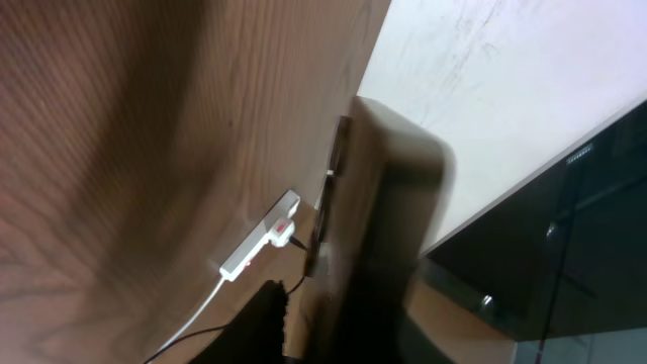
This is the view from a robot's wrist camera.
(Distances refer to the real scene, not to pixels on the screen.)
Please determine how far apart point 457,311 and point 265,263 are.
0.627 m.

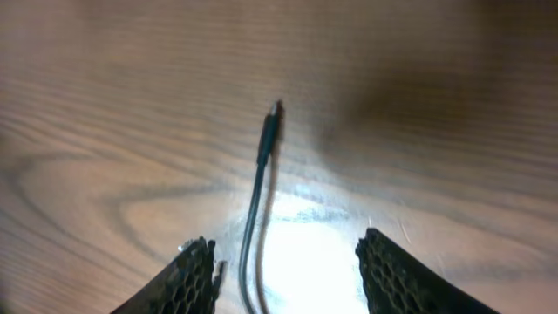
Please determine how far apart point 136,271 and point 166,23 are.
0.179 m.

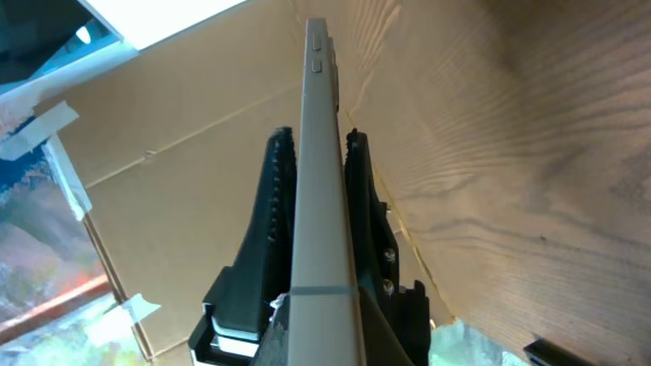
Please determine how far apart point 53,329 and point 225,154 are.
0.467 m.

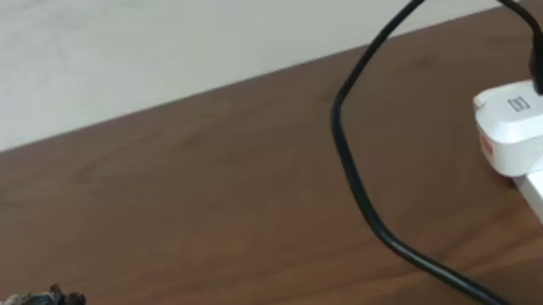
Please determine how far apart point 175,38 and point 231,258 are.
0.293 m.

